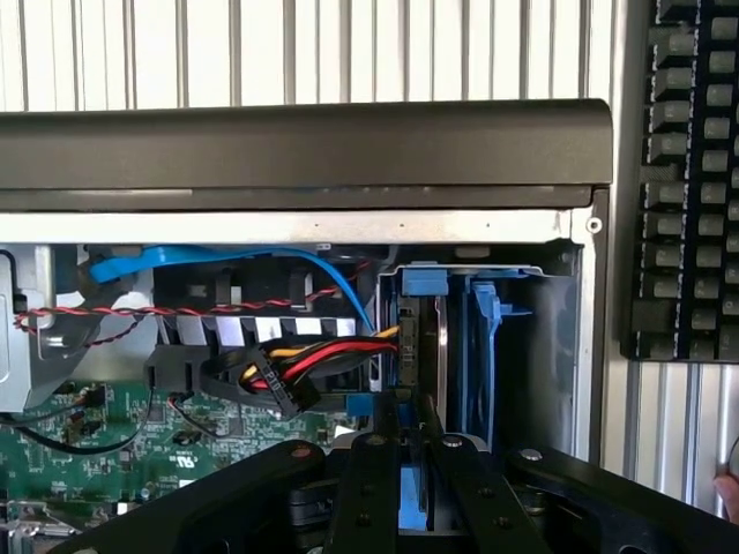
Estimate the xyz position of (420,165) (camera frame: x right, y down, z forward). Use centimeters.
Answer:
(1.7, -3.8, 14.8)

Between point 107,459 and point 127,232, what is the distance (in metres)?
0.250

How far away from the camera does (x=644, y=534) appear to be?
3.09 inches

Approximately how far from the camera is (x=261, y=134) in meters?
0.152

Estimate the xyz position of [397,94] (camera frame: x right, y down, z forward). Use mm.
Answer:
(20, -134, 322)

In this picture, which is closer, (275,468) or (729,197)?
(275,468)

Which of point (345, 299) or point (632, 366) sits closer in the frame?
point (345, 299)

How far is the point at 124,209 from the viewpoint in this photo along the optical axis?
6.22 inches

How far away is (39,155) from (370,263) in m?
0.136

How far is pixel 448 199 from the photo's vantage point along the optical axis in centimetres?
14.9

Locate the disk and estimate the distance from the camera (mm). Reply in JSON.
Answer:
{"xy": [430, 382], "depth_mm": 174}

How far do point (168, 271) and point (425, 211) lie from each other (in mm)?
144

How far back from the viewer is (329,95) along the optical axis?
1.066 ft

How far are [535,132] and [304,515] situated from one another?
0.423 feet

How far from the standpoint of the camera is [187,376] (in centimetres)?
24.1

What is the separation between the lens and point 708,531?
7.4cm

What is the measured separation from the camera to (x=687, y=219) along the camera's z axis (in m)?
0.275
